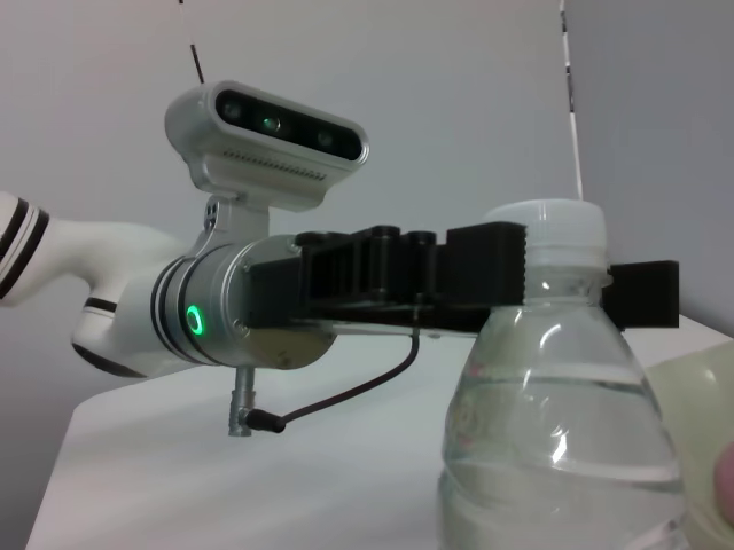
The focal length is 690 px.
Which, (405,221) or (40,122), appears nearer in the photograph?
(40,122)

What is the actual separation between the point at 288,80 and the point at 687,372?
19.04 inches

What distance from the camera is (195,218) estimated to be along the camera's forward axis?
2.468 feet

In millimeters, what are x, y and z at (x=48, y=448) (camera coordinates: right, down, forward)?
(-361, 191, 778)

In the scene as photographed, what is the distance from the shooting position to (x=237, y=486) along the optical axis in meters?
0.534

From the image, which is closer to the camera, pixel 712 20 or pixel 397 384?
pixel 712 20

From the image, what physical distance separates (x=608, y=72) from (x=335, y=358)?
40.8 cm

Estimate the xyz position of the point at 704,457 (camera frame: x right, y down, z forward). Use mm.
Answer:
(211, 116, 449)

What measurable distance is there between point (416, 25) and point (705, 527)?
0.563 metres

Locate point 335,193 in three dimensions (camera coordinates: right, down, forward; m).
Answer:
(-0.044, -0.095, 0.782)

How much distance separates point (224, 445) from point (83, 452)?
0.461 ft

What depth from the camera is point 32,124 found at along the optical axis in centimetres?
68.8

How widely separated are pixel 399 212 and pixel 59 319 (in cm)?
38.7

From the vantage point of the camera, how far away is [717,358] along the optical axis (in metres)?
0.480

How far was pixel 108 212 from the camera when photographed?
2.379 ft

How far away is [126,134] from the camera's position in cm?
71.2

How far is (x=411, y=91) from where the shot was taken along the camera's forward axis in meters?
0.766

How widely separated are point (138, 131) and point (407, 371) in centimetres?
36.7

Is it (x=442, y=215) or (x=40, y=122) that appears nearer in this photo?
(x=40, y=122)

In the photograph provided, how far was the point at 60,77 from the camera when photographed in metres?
0.684

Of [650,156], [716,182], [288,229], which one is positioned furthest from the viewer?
[288,229]

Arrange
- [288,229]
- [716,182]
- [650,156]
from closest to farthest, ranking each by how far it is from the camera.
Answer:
1. [716,182]
2. [650,156]
3. [288,229]

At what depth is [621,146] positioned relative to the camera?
73.5cm
